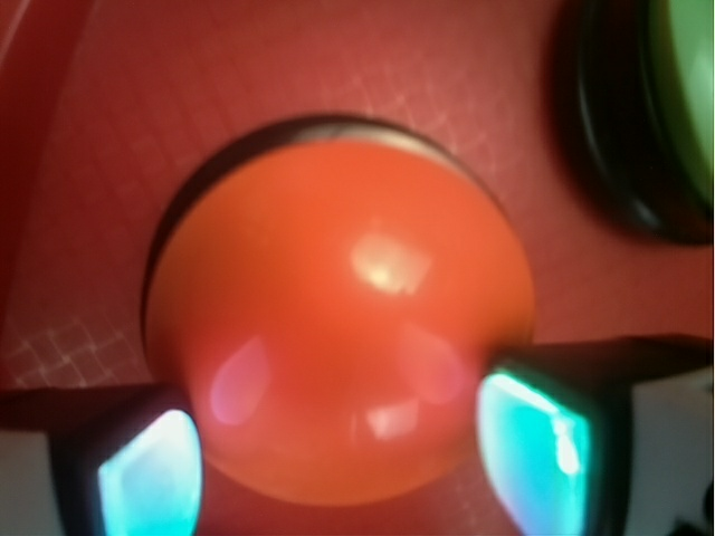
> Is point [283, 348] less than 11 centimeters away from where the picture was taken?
Yes
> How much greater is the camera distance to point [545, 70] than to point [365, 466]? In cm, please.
~2.2 centimeters
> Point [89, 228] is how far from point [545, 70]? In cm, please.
~12.1 centimeters
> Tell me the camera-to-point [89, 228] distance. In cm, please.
~8.5 centimeters
